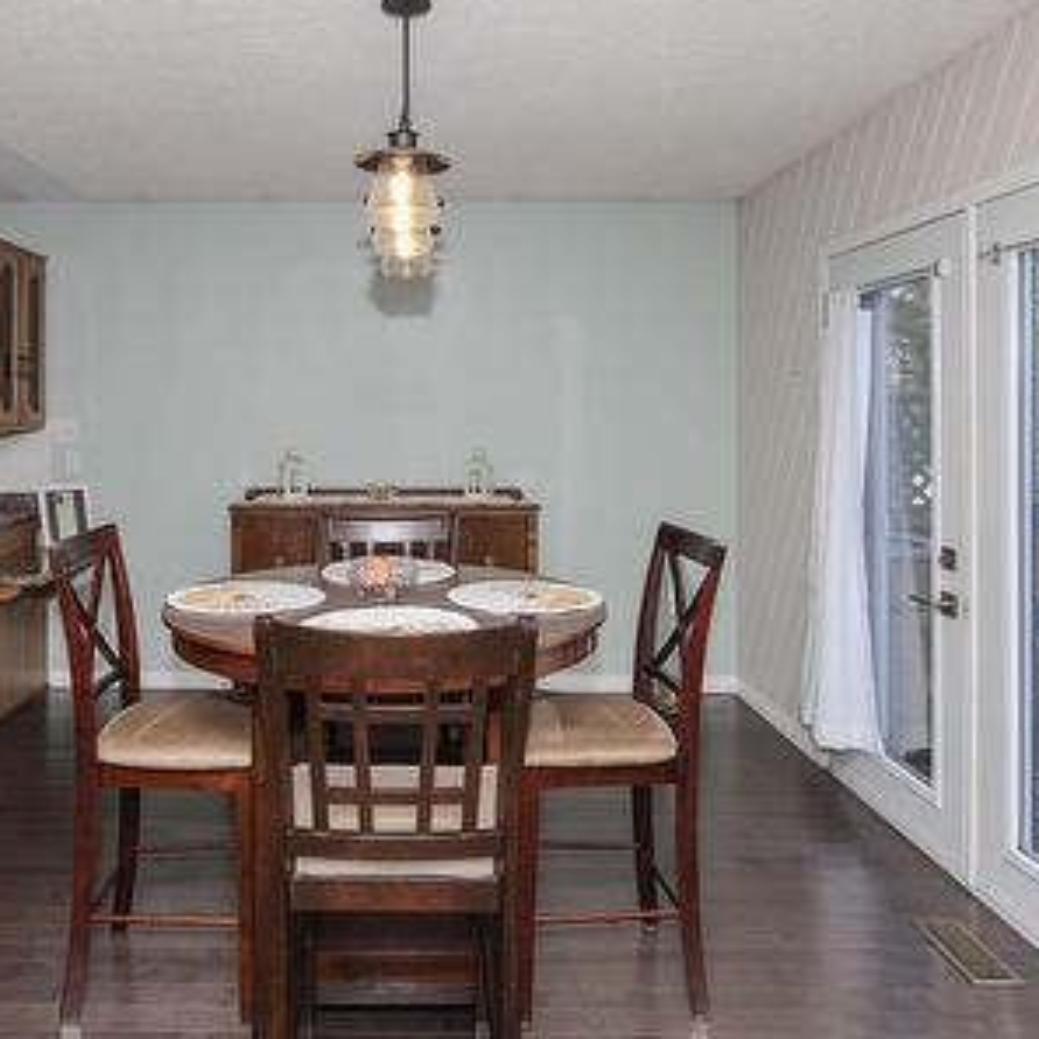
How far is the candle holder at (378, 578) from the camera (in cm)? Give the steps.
Edges: (349, 578), (406, 578)
Real span ≈ 15.4 cm
Apparent span = 406 − 349 = 57 px
Focal length ≈ 1060 px
Distance from the camera = focal length × real span / apparent span = 1060 × 15.4 / 57 = 286.4 cm
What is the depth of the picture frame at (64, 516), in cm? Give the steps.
Edges: (51, 485), (51, 547)
Real span ≈ 28.2 cm
Apparent span = 547 − 485 = 62 px
Distance from the camera = focal length × real span / apparent span = 1060 × 28.2 / 62 = 482.1 cm
